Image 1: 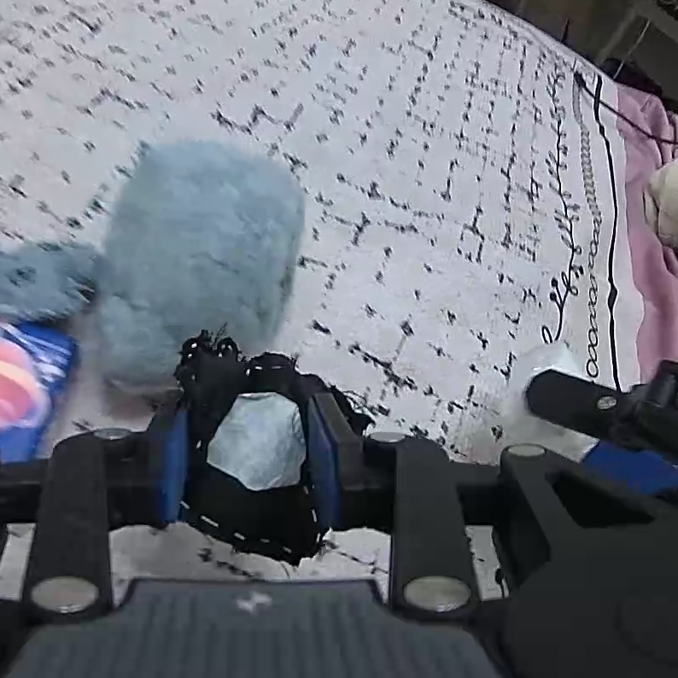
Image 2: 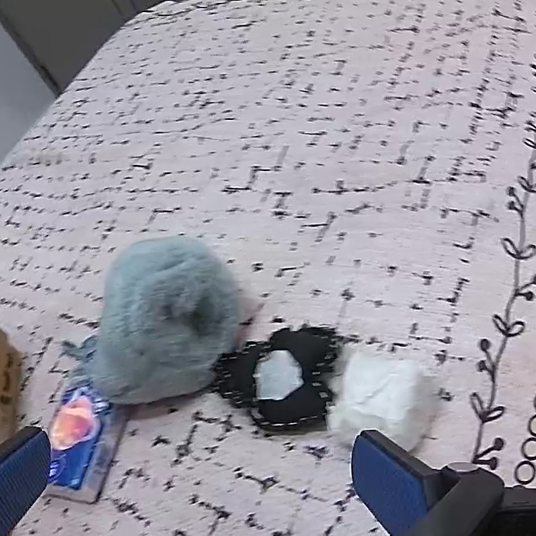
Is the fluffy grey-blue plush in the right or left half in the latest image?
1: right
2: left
2
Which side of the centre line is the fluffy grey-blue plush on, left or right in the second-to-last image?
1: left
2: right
1
